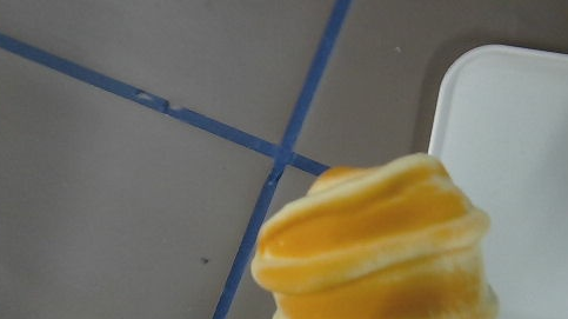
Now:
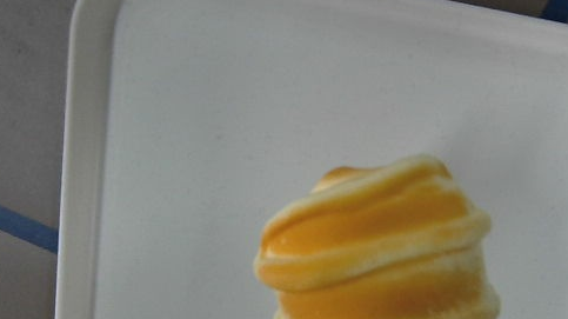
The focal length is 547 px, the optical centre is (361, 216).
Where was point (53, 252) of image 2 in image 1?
hidden
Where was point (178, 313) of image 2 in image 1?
hidden
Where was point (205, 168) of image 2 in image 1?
[497, 160]
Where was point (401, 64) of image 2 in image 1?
out of view
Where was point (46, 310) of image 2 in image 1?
hidden
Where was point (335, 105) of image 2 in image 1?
out of view
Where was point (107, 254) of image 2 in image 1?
hidden
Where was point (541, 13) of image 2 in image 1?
out of view
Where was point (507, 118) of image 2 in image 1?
out of view
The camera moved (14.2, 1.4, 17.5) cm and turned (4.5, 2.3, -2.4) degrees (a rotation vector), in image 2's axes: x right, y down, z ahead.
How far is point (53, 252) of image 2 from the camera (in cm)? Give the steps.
In image 1: hidden, so can't triangulate
Depth by eye ≈ 22.6 cm
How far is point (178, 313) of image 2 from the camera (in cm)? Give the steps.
In image 1: hidden, so can't triangulate
Depth by eye ≈ 23.0 cm
